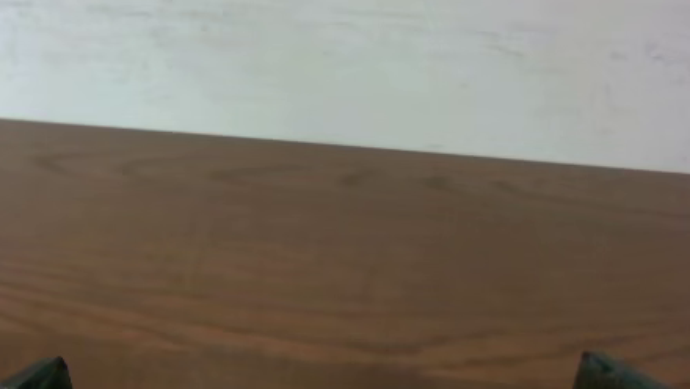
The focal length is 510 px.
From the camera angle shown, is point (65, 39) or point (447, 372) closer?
point (447, 372)

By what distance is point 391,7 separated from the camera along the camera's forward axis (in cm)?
53.0

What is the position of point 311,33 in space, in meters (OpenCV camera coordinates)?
(-0.037, -0.171, 0.546)

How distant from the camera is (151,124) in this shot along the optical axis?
1.985 ft

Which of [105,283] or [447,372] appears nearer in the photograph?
[447,372]

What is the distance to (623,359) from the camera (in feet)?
1.126

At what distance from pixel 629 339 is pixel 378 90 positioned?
0.341 meters

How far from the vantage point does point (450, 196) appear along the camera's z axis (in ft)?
1.707

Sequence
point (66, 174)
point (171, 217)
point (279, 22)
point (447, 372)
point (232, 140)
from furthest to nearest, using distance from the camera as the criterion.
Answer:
1. point (232, 140)
2. point (279, 22)
3. point (66, 174)
4. point (171, 217)
5. point (447, 372)

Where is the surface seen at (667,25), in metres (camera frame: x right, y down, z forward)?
(0.322, -0.168, 0.528)

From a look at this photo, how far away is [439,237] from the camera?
45.4 cm

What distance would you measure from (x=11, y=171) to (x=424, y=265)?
0.417m

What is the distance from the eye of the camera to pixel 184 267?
15.29 inches

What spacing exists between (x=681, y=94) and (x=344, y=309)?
1.468ft

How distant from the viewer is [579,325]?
0.369m

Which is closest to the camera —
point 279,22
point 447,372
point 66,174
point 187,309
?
point 447,372

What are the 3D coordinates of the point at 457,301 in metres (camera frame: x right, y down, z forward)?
(0.083, 0.080, 0.381)

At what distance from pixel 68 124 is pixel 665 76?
0.677m

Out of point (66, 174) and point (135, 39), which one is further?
point (135, 39)

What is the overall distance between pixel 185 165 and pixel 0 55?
0.271 m

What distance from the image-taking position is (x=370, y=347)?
1.094ft

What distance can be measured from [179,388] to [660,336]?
13.01 inches

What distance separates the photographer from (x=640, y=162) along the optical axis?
1.945 ft
